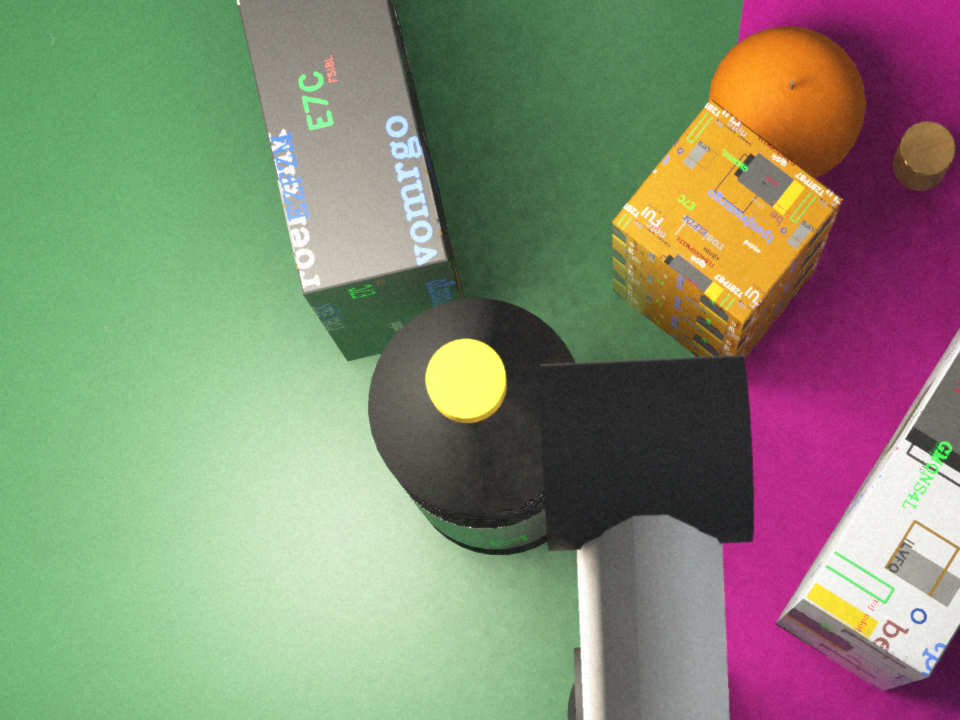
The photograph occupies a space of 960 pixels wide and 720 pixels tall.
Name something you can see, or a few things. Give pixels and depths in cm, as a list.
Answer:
- box (351, 165): 120.5 cm
- cylinder (924, 156): 135.7 cm

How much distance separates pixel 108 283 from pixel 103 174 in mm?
55

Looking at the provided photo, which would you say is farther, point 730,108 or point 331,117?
point 730,108

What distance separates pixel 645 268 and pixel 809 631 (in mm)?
182

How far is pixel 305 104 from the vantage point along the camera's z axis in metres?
1.209

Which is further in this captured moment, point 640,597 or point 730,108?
point 730,108

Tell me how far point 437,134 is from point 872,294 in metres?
0.228

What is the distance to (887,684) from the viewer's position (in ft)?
4.281

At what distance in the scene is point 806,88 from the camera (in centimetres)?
133.4

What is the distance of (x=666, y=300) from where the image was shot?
4.263 feet

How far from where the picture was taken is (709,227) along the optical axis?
1212 millimetres

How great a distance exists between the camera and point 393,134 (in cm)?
120.6

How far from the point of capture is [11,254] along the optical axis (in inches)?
55.61

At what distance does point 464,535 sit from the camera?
4.195 feet

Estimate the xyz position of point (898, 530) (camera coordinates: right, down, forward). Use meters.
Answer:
(0.171, 0.070, 1.162)

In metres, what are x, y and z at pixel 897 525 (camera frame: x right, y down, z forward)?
(0.170, 0.068, 1.162)

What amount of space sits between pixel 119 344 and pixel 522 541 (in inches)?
9.18

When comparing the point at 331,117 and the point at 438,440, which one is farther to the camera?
the point at 331,117
